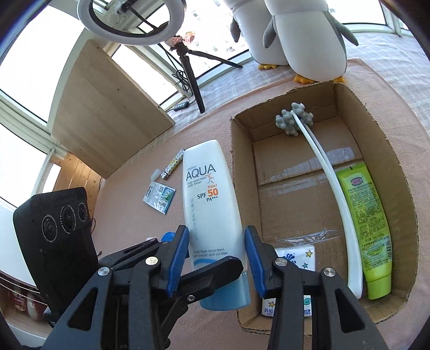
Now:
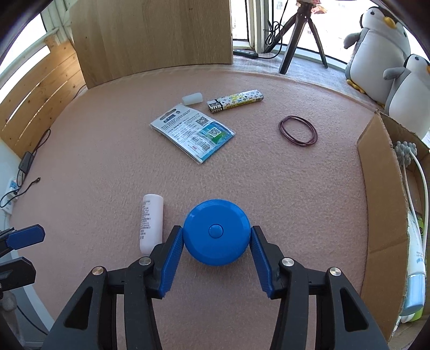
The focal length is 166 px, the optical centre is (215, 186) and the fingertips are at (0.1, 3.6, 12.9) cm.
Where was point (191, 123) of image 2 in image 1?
[157, 193]
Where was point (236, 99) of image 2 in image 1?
[172, 164]
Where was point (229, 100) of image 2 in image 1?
[169, 168]
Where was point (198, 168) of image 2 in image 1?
[164, 217]
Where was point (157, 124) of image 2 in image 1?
[145, 199]
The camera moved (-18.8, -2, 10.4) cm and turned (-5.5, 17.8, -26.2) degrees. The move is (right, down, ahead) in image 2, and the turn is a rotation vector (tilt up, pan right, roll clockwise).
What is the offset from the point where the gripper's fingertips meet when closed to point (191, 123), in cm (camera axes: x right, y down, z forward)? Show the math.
Same point in image 1: (157, 193)
Lens distortion: small
Without the rotation = (157, 193) rotated by (5.5, -17.8, 26.2) degrees = (98, 133)
Disparity in x = 98 - 191 = -93 px
Pixels from centre = 98 - 215 = -117 px
Depth = (focal length * move right - pixels from centre * move ahead) / disparity = (166 * (-18.8) - (-117) * 10.4) / (-93) = (-3120.8 - (-1216.8)) / (-93) = -1904 / (-93) = 20.5 cm
Right of the camera ~ -3.2 cm
Down from the camera ~ -8.3 cm
From the fingertips = (right, down, depth) - fingertips = (-3.2, -8.3, 20.5) - (0.1, 3.6, 12.9) = (-3.3, -11.9, 7.6) cm
Between the fingers? no
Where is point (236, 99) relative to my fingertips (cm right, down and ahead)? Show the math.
Same point in image 1: (172, 164)
Lens distortion: large, but it mostly cancels out here
Without the rotation = (172, 164) rotated by (5.5, -17.8, 26.2) degrees = (132, 112)
Disparity in x = 132 - 236 = -104 px
Pixels from centre = 132 - 215 = -83 px
Depth = (focal length * move right - pixels from centre * move ahead) / disparity = (166 * (-18.8) - (-83) * 10.4) / (-104) = (-3120.8 - (-863.2)) / (-104) = -2257.6 / (-104) = 21.7 cm
Right of the camera ~ 3.0 cm
Down from the camera ~ -12.8 cm
From the fingertips = (right, down, depth) - fingertips = (3.0, -12.8, 21.7) - (0.1, 3.6, 12.9) = (2.9, -16.4, 8.8) cm
Between the fingers? no
